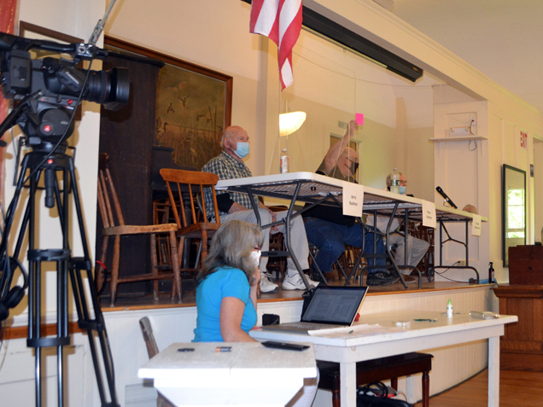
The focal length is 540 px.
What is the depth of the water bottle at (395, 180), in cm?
443.8
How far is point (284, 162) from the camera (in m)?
3.47
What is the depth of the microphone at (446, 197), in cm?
595.5
